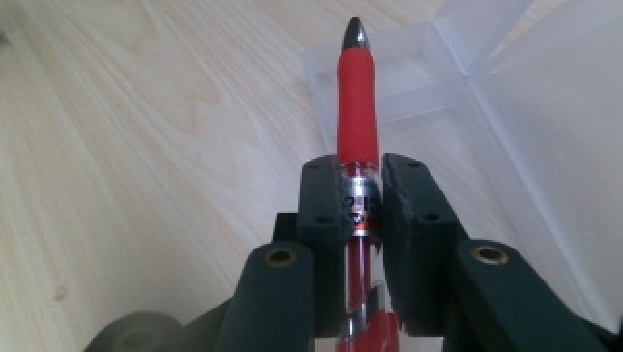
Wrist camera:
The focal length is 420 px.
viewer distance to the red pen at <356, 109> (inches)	4
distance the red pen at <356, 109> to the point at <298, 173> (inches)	4
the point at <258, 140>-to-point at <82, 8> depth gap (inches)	3
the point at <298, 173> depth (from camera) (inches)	8
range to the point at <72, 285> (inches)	7
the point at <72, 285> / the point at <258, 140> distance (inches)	4
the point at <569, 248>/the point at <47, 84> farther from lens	point at <47, 84>
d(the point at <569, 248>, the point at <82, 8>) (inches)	13
